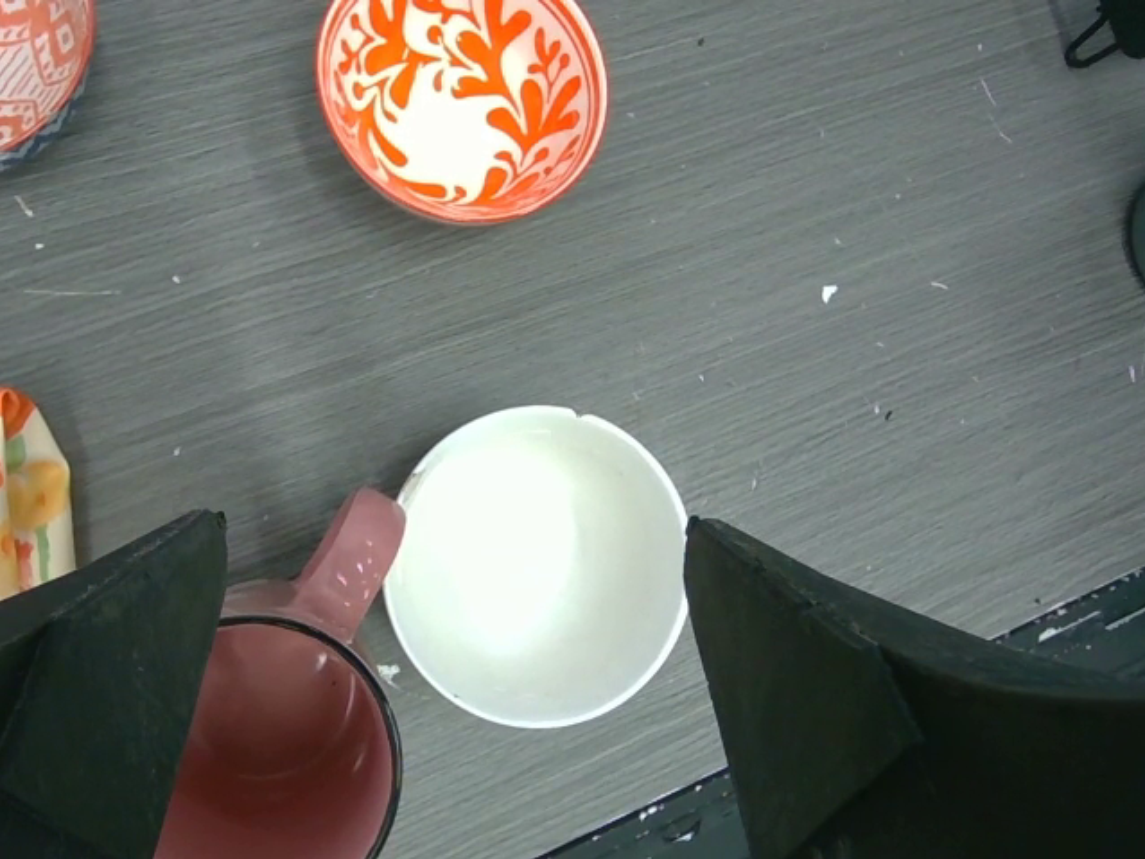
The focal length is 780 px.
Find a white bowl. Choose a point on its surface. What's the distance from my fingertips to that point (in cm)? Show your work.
Where the fingertips would meet: at (453, 528), depth ≈ 14.9 cm
White bowl: at (537, 608), depth ≈ 32.9 cm
Ahead = object depth - fingertip depth = 32.9 - 14.9 = 18.0 cm
Right of the fingertips ≈ 3.3 cm
Down from the fingertips ≈ 5.6 cm
Straight-line distance = √(ahead² + right² + down²) = √(18.0² + 3.3² + 5.6²) = 19.1 cm
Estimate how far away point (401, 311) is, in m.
0.34
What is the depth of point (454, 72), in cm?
33.6
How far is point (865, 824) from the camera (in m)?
0.08
